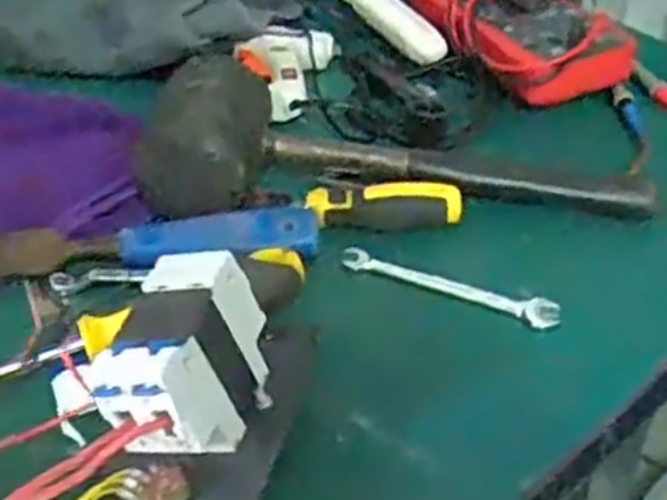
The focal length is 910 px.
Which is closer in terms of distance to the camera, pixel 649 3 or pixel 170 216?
pixel 170 216

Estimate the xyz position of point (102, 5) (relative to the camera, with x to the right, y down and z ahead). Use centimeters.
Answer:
(-16.3, -17.2, 64.5)

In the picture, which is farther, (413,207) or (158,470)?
(413,207)

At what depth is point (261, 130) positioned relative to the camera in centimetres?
51.9

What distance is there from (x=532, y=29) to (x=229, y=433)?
0.379 meters

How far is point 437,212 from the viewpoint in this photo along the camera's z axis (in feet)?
1.667

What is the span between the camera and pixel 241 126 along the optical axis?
19.88 inches

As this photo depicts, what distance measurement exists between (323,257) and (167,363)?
0.160m

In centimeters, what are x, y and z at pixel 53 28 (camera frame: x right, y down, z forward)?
(-19.4, -15.3, 63.3)

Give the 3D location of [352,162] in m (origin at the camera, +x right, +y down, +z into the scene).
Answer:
(0.011, -0.050, 0.519)

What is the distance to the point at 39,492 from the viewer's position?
32.7 centimetres

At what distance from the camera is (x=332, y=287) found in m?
0.483

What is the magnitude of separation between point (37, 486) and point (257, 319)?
4.65 inches

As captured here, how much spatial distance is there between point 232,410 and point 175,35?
12.85 inches

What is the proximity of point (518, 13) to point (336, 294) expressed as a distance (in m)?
0.276

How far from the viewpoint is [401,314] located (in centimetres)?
47.7

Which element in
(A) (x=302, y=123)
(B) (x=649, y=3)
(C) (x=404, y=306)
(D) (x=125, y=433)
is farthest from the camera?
(B) (x=649, y=3)

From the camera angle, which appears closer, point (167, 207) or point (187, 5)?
point (167, 207)

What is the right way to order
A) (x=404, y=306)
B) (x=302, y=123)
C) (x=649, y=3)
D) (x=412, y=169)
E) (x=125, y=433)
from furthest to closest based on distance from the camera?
1. (x=649, y=3)
2. (x=302, y=123)
3. (x=412, y=169)
4. (x=404, y=306)
5. (x=125, y=433)

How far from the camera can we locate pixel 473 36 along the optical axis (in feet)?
2.078

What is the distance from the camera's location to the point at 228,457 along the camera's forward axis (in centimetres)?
37.5

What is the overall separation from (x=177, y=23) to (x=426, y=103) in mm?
179

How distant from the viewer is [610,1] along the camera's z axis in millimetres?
1572
